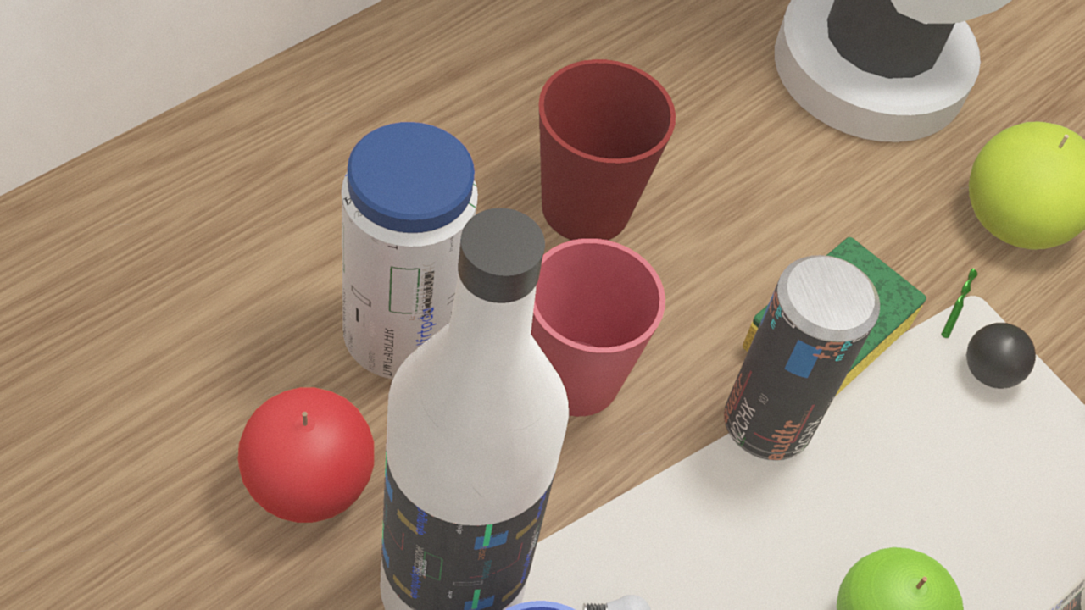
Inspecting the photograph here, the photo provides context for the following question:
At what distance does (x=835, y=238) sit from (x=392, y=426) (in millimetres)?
422

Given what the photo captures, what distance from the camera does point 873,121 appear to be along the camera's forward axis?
3.090 ft

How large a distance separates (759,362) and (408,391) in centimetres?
24.5

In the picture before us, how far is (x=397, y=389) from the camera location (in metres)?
0.58

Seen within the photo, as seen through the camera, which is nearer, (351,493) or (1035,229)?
(351,493)

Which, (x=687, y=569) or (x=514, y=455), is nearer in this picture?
(x=514, y=455)

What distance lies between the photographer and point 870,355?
0.83 metres

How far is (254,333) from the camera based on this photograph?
81.9 centimetres

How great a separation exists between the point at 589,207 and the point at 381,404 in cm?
17.1

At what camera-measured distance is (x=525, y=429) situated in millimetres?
565

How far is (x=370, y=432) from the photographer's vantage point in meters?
0.74

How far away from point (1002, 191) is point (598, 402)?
0.963 ft

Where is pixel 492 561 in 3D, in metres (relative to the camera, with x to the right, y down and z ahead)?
(-0.022, 0.116, 0.637)

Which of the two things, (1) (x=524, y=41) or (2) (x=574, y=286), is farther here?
(1) (x=524, y=41)

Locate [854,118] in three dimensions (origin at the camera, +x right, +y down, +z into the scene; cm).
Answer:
(20.9, -12.5, 94.4)

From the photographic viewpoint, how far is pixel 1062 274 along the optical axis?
913 mm

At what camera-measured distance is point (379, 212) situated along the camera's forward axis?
0.69m
